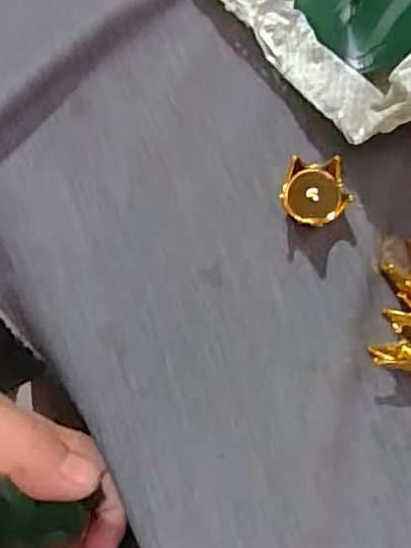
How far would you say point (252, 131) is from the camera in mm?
262

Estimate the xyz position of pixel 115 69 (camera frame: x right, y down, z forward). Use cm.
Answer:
(-4.0, -9.2, 27.1)

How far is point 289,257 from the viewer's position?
0.833 ft

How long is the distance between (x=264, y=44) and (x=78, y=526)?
8.45 inches

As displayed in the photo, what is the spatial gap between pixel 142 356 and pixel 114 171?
0.262 ft

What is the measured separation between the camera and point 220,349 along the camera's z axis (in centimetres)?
25.2

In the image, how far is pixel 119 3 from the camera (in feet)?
0.891

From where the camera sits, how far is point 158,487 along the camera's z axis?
247mm

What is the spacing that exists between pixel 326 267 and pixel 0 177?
142mm

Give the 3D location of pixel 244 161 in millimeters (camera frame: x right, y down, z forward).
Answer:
(17, -49, 261)

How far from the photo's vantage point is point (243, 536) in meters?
0.241

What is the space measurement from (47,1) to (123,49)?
4.4 cm

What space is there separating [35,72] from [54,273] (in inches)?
3.41

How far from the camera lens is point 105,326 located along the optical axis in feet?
0.841

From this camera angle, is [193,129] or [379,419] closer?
[379,419]

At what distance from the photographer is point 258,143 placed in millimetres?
261

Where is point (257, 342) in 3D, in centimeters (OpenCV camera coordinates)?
(2.2, 2.8, 25.1)

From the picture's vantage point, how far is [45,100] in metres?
0.268

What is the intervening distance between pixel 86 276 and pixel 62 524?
10.1 cm
